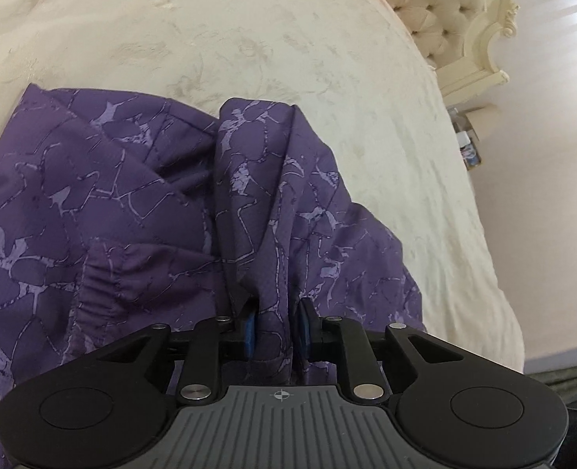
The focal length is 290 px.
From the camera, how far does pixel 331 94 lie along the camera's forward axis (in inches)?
14.37

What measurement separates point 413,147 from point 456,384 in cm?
60.2

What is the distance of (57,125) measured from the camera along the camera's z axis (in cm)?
10.4

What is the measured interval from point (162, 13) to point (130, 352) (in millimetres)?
292

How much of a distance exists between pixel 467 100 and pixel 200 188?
1708mm

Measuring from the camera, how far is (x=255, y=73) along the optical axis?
270 millimetres

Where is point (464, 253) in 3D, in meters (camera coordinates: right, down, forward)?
(0.427, 0.047, 0.597)

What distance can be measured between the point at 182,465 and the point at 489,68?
175.7 centimetres

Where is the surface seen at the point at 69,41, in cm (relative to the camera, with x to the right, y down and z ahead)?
(-16.2, -14.6, 12.8)

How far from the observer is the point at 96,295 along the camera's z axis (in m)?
0.107

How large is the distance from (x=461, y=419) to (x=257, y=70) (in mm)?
323

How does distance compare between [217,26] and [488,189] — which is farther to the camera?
[488,189]

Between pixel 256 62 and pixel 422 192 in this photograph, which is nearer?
pixel 256 62

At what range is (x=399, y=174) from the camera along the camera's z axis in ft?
1.478

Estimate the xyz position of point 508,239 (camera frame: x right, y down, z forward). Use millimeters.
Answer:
(1472, 31, 1495)

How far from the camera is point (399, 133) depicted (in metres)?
0.529

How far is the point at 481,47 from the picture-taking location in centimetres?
97.4

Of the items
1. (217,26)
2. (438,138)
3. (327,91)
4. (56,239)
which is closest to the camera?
(56,239)

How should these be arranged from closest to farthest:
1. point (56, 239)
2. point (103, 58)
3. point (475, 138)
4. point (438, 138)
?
point (56, 239)
point (103, 58)
point (438, 138)
point (475, 138)

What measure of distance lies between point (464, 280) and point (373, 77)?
1.598 ft

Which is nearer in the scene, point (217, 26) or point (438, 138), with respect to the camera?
point (217, 26)

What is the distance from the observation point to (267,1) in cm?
34.5

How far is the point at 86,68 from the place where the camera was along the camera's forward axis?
139 millimetres
